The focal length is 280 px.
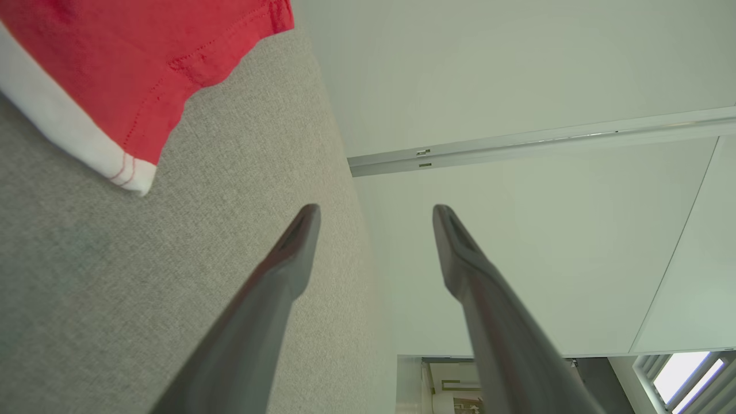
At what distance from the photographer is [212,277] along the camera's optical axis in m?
0.16

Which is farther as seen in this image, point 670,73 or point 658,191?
point 658,191

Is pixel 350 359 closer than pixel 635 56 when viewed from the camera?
Yes

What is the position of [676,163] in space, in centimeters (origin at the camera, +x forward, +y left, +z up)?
(59.4, -69.5, 7.7)

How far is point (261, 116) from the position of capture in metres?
0.22

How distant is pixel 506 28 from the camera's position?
539mm

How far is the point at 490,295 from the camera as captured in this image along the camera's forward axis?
7.2 cm

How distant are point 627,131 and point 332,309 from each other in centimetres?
70.4

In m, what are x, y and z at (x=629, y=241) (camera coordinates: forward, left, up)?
(0.688, -0.669, -0.110)

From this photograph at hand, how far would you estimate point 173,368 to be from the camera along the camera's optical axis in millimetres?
137

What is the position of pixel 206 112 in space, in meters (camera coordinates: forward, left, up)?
(0.167, 0.096, 0.051)

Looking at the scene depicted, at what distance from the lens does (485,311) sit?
70mm

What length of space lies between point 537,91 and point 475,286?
0.65 meters

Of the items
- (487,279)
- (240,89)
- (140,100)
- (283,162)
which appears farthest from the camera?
(283,162)

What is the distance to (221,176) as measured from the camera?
0.17 meters

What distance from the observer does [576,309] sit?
815mm

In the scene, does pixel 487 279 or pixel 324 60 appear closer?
pixel 487 279

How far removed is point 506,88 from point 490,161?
0.535 ft

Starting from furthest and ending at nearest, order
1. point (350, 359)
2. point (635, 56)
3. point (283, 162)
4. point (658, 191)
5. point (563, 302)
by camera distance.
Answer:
point (563, 302), point (658, 191), point (635, 56), point (350, 359), point (283, 162)

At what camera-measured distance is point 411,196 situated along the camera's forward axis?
755 mm

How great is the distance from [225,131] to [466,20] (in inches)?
21.95

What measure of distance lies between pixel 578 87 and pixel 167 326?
73.9cm

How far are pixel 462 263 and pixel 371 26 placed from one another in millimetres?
626
